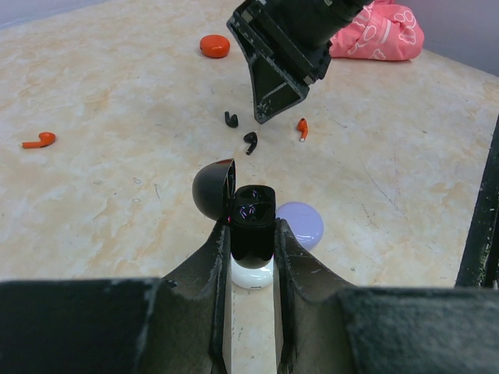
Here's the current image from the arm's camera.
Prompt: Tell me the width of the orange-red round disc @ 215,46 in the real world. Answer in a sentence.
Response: I'd say 1.9 inches.

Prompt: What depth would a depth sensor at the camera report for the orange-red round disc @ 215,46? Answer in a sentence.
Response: I'd estimate 18.9 inches.

